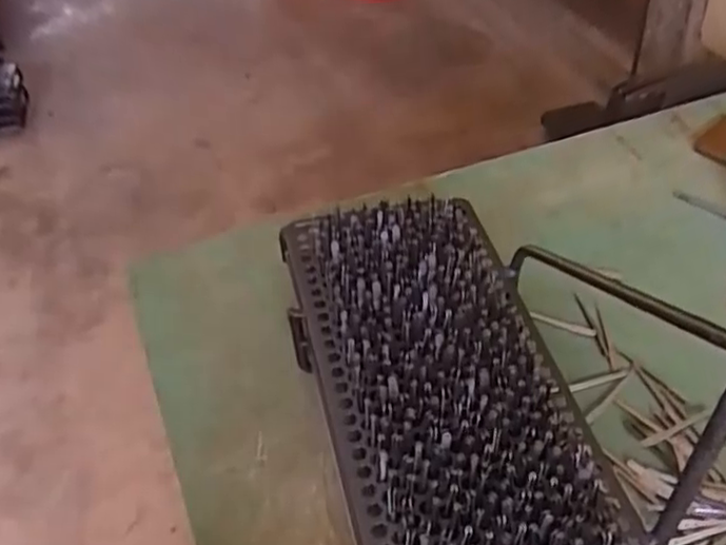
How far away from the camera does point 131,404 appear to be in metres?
1.247

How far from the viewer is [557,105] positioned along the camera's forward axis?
1660 millimetres

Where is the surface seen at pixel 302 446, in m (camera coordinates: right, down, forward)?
(-0.039, 0.118, 0.483)

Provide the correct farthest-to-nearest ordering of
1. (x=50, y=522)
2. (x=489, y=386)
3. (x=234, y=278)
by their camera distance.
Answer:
(x=50, y=522)
(x=234, y=278)
(x=489, y=386)

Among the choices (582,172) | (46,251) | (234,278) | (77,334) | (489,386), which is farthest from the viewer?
(46,251)

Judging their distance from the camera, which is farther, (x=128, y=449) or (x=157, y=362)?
(x=128, y=449)

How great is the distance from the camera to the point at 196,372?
54.7 centimetres

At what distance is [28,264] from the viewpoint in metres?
1.585

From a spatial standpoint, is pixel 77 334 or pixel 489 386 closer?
pixel 489 386

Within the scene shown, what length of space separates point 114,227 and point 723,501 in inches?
58.97

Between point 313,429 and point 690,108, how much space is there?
0.550m

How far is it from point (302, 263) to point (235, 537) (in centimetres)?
18.4

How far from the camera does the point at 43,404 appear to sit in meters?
1.331

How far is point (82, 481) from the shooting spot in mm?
1196

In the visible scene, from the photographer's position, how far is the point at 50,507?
116.4 centimetres

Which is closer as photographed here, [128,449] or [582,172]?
[582,172]

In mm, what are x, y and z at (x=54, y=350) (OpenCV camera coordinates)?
(-545, 142, 1362)

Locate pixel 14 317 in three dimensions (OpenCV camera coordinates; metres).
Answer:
(-0.658, 0.090, 1.469)

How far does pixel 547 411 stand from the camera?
0.387m

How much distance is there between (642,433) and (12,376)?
1.249 metres

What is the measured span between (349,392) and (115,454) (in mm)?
918

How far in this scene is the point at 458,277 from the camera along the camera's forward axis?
46.5cm

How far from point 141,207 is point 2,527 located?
772 mm
